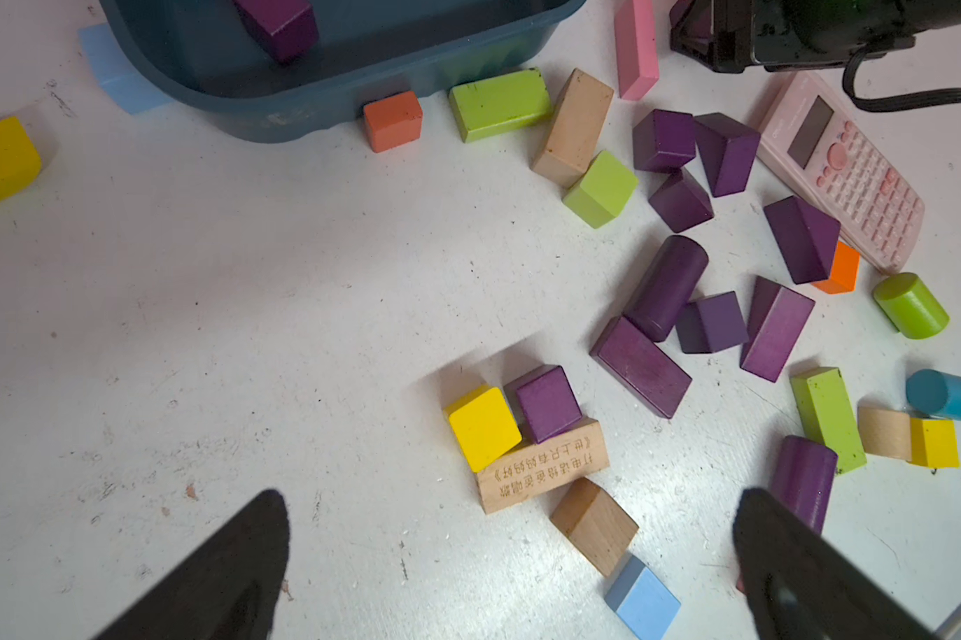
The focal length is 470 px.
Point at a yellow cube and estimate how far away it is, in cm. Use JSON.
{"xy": [483, 424], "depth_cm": 23.5}
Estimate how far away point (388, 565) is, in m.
0.24
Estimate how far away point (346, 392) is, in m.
0.25
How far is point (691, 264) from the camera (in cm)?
28.4
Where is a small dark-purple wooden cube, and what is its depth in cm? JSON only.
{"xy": [712, 328], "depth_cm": 27.9}
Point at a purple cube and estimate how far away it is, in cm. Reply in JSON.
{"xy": [273, 5], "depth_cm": 24.6}
